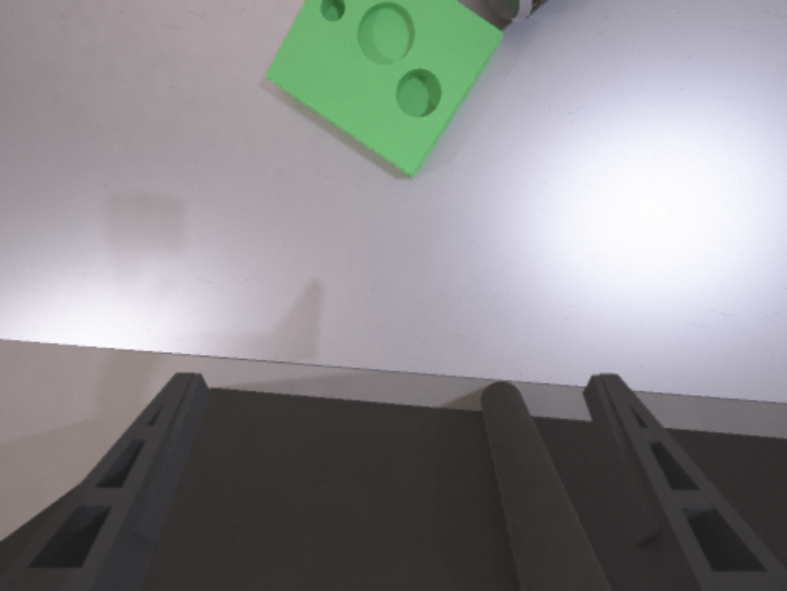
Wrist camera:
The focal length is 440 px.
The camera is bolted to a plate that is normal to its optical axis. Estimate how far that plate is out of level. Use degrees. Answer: approximately 12 deg
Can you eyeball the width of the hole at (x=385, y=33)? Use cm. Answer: approximately 3.5cm
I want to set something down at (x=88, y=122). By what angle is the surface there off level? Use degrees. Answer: approximately 0 deg
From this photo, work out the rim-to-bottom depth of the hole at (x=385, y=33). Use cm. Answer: approximately 0.8cm
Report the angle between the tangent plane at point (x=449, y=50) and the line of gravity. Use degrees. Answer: approximately 90 deg
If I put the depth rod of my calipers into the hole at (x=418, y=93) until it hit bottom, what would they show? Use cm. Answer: approximately 1.6cm
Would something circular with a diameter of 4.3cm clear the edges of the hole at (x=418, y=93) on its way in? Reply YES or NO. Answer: NO
